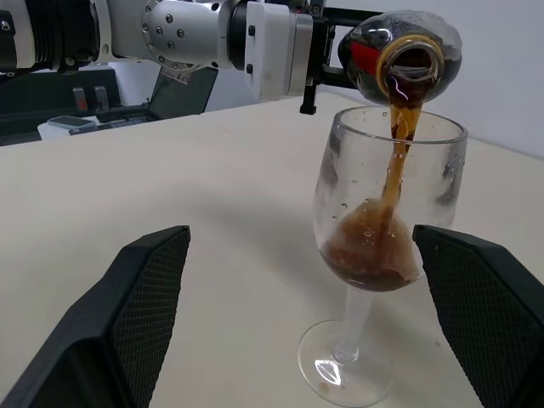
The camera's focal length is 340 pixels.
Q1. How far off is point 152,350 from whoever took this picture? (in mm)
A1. 73 mm.

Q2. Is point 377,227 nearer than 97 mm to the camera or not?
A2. No.

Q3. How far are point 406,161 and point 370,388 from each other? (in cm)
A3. 17.3 cm.

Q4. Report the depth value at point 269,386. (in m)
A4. 0.233 m.

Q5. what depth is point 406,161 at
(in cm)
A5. 14.5 cm.

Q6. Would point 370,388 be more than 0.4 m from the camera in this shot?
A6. No.

